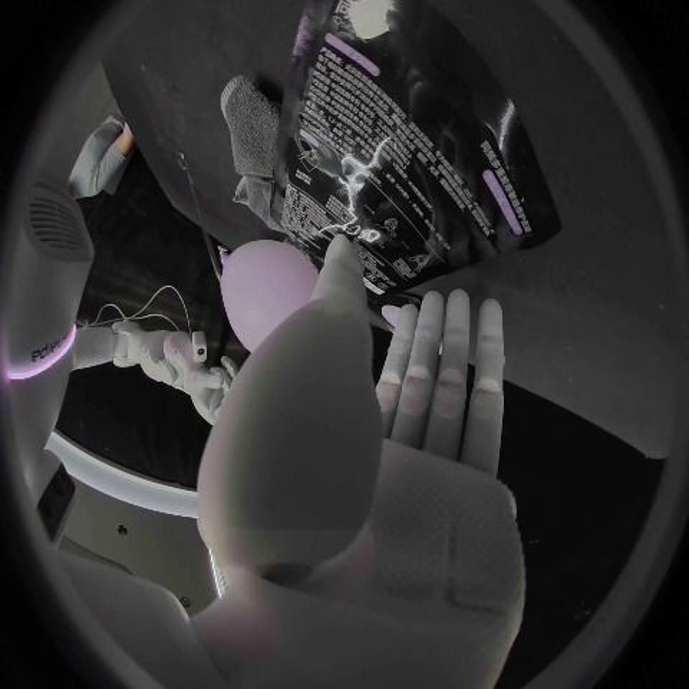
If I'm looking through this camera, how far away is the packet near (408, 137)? roughly 6.6 cm
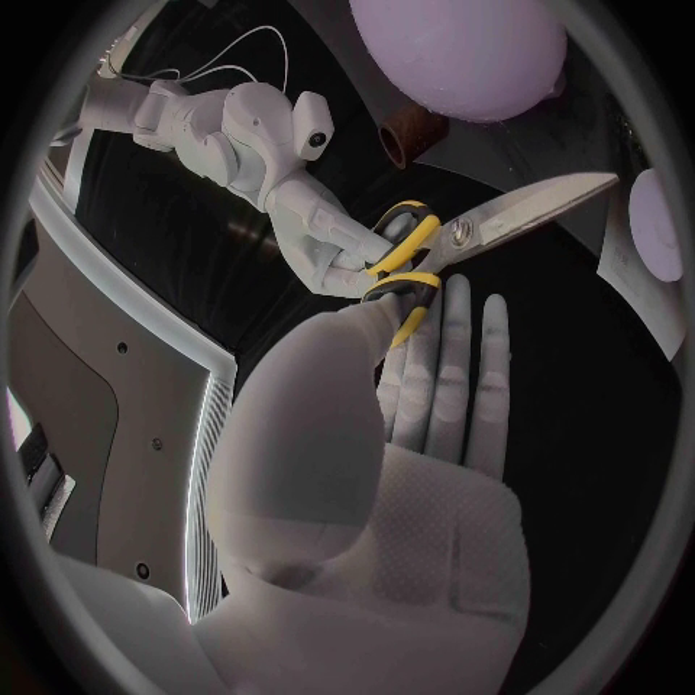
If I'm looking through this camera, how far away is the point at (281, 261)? roughly 114.9 cm
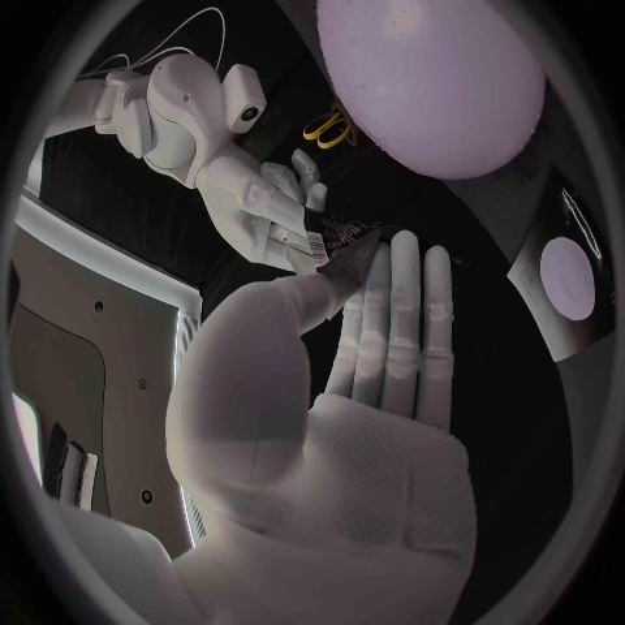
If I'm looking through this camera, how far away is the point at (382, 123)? roughly 7.7 cm
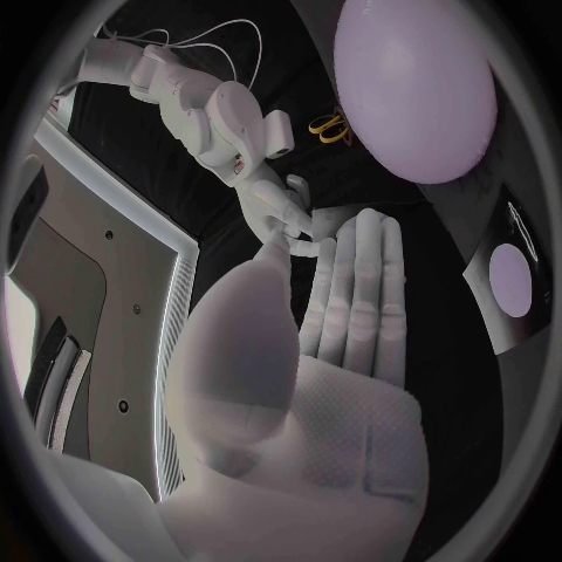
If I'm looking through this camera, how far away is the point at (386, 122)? roughly 8.1 cm
